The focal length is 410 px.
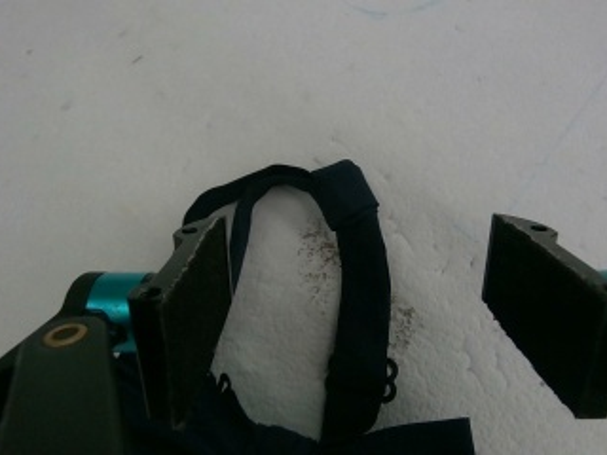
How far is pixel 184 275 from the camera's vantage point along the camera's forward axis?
0.075 meters

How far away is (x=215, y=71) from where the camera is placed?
166 millimetres

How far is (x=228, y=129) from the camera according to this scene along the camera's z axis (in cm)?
15.8

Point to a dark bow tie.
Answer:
(365, 289)

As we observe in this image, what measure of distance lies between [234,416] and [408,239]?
0.263 ft

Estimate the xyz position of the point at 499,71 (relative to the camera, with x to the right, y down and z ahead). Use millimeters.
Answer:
(80, -64, 165)

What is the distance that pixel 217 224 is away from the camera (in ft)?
0.313

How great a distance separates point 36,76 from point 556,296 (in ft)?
0.632

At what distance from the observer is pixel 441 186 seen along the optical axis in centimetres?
15.1

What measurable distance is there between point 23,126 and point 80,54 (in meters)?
0.037

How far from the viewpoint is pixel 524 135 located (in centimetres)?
15.6

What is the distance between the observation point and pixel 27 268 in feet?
0.471

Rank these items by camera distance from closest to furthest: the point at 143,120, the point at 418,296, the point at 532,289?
the point at 532,289, the point at 418,296, the point at 143,120

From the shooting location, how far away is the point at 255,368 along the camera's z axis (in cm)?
13.3

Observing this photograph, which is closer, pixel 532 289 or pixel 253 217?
pixel 532 289

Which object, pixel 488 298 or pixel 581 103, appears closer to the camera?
pixel 488 298

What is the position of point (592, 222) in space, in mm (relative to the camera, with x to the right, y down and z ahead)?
(105, -2, 146)
